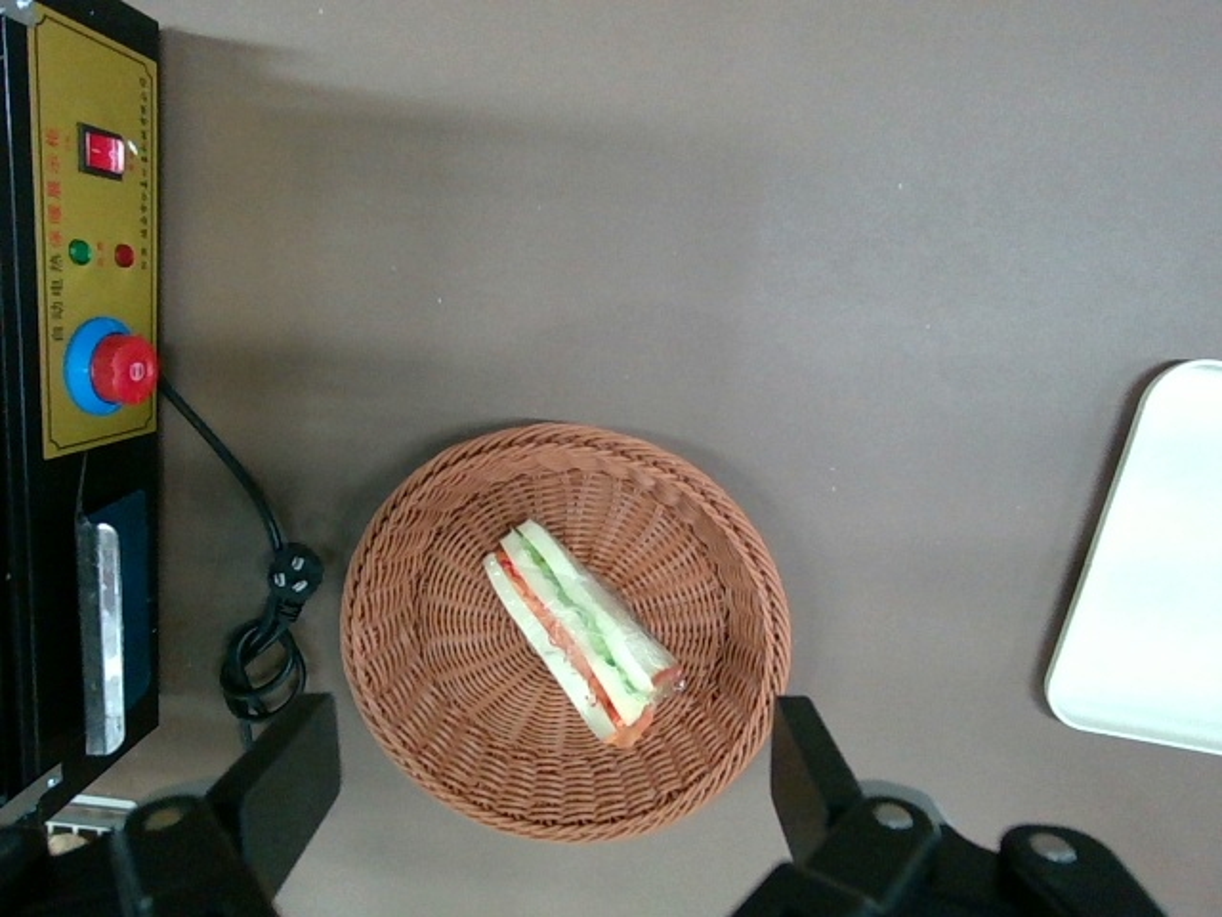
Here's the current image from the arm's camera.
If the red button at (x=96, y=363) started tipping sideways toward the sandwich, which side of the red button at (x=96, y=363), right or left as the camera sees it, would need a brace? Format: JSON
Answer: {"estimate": "right"}
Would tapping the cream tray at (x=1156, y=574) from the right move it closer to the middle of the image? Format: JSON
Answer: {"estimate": "yes"}
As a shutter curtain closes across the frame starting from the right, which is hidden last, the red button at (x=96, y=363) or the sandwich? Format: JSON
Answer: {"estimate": "the red button"}
